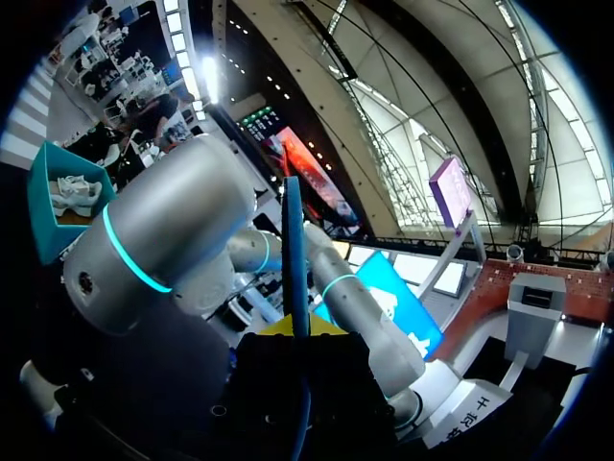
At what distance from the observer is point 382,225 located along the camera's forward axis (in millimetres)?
6426

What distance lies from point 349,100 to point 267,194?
407.4 cm

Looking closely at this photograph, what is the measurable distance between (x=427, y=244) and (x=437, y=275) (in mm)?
3324

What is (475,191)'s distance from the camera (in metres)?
3.295

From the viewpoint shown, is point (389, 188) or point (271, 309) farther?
point (389, 188)

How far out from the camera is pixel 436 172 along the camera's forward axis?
172.2 cm

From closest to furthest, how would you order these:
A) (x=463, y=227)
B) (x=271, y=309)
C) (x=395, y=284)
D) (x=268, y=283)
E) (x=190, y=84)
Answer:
(x=395, y=284), (x=463, y=227), (x=271, y=309), (x=268, y=283), (x=190, y=84)

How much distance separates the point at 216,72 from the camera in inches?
187.20

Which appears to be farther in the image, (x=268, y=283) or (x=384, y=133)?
(x=384, y=133)

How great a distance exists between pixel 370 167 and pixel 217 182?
21.270ft

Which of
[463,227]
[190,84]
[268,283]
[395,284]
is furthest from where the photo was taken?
[190,84]

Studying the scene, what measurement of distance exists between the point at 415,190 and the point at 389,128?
6.434 feet

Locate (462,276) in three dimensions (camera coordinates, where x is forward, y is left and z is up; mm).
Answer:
(2272, -2315, -595)

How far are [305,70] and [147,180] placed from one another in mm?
6786

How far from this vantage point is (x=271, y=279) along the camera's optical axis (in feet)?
10.227

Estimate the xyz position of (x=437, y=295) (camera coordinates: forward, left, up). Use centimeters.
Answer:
(245.2, -197.3, -88.7)

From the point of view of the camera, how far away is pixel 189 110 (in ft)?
16.521

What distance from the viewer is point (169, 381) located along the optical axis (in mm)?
358

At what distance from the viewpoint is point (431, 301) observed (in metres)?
2.457

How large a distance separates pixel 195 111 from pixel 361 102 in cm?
545.3

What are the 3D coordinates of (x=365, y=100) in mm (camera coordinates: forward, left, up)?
(4850, -1776, 3991)

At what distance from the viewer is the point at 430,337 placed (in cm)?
126.0

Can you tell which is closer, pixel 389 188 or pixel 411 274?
pixel 411 274
